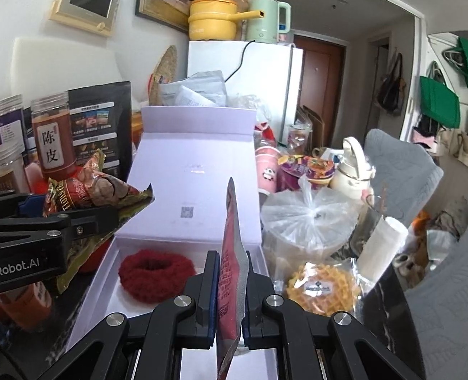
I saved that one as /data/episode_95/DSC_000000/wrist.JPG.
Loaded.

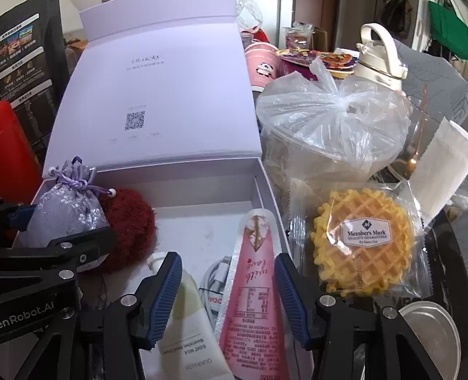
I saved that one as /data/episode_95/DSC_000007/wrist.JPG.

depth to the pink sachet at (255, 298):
0.121 m
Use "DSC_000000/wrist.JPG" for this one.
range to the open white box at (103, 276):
0.246 m
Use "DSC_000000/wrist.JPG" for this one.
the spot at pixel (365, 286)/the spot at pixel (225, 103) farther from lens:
the spot at pixel (225, 103)
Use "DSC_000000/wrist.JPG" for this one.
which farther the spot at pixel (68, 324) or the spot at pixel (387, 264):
the spot at pixel (387, 264)
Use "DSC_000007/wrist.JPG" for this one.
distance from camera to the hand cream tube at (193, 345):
0.108 m
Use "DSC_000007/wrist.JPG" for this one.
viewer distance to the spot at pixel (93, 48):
0.217 m
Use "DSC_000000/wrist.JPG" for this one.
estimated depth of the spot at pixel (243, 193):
0.355 m
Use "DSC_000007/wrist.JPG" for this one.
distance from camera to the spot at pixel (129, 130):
0.181 m
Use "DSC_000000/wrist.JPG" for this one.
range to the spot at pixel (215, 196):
0.347 m
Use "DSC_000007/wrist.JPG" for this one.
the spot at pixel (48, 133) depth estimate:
0.210 m
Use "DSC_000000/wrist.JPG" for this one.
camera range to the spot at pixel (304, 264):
0.289 m
